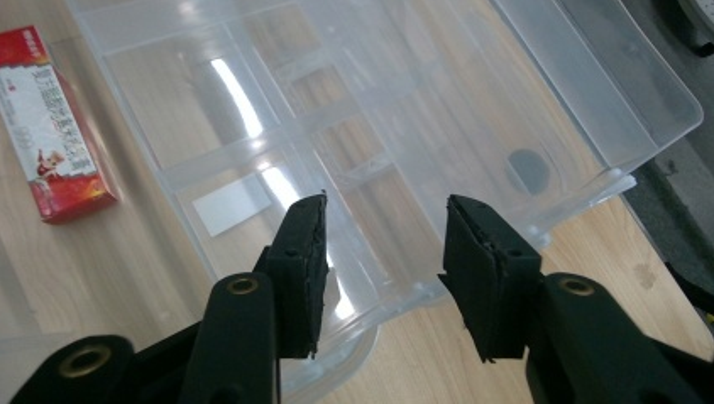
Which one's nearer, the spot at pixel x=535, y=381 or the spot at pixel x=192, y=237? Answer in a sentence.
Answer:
Of the spot at pixel x=535, y=381 and the spot at pixel x=192, y=237, the one in front from the camera's view is the spot at pixel x=535, y=381.
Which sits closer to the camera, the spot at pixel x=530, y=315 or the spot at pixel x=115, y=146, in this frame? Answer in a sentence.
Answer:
Out of the spot at pixel x=530, y=315 and the spot at pixel x=115, y=146, closest to the camera is the spot at pixel x=530, y=315.
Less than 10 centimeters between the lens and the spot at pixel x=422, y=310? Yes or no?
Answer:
no
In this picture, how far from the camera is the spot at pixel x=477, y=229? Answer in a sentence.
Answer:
The z-distance from the camera to the spot at pixel x=477, y=229 is 8.4 centimeters.
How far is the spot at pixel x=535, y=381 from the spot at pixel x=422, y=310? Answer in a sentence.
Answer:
The actual distance between the spot at pixel x=535, y=381 and the spot at pixel x=422, y=310 is close to 24.1 centimeters.
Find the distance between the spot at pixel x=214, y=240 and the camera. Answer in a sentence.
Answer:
From the look of it, the spot at pixel x=214, y=240 is 27.8 centimeters from the camera.
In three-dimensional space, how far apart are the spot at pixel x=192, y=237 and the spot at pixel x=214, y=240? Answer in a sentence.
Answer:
The segment joining the spot at pixel x=192, y=237 and the spot at pixel x=214, y=240 has a length of 1.6 centimeters.
